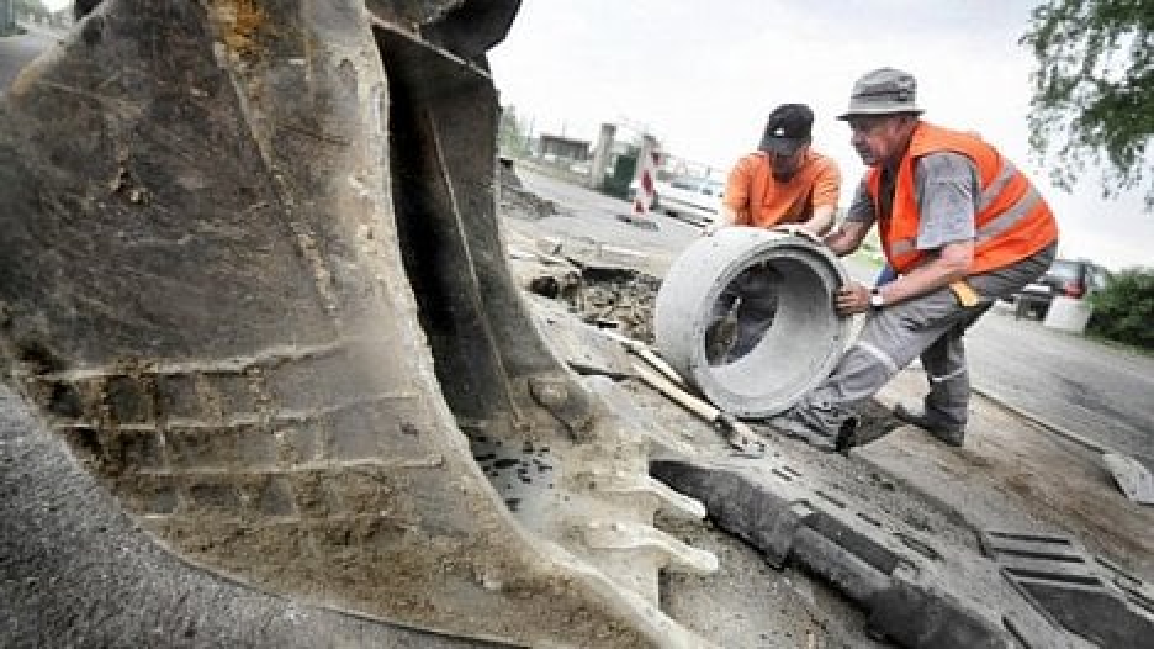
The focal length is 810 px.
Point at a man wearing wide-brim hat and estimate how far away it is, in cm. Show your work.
Location: (933, 260)
Opposite edges: (844, 447), (953, 132)
Apparent span = sqrt((953 - 844)**2 + (447 - 132)**2) = 333 px
Actual span ~ 119.3 cm
Distance = focal length * actual span / apparent span = 810 * 119.3 / 333 = 290.2 cm
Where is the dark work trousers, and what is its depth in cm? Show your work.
Location: (913, 341)
Opposite edges: (807, 420), (1056, 248)
Apparent span = sqrt((1056 - 807)**2 + (420 - 248)**2) = 303 px
Actual span ~ 109.7 cm
Distance = focal length * actual span / apparent span = 810 * 109.7 / 303 = 293.3 cm
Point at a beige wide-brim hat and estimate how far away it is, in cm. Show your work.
Location: (883, 95)
Opposite edges: (839, 117), (916, 87)
Apparent span = sqrt((916 - 839)**2 + (117 - 87)**2) = 83 px
Actual span ~ 28.4 cm
Distance = focal length * actual span / apparent span = 810 * 28.4 / 83 = 277.2 cm
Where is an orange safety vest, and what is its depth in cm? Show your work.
Location: (994, 213)
Opposite edges: (866, 183), (1056, 223)
Apparent span = sqrt((1056 - 866)**2 + (223 - 183)**2) = 194 px
Actual span ~ 69.7 cm
Distance = focal length * actual span / apparent span = 810 * 69.7 / 194 = 291.0 cm
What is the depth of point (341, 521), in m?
1.310
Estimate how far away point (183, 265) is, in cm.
124.8
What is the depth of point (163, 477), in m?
1.295
